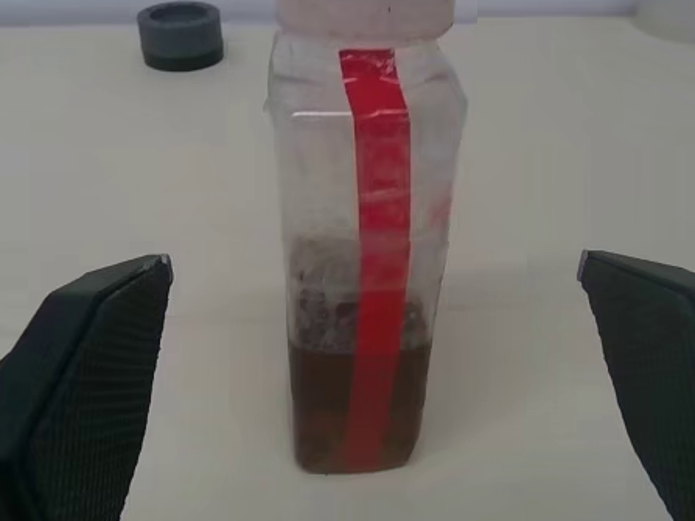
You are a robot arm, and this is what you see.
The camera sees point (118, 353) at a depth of 79mm.
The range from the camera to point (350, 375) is 181mm.
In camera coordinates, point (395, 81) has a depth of 131mm.
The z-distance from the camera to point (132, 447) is 84mm.
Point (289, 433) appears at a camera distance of 224mm.
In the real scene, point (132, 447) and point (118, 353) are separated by 14mm, point to point.
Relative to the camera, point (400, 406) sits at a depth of 190mm.
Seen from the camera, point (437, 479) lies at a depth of 212mm.
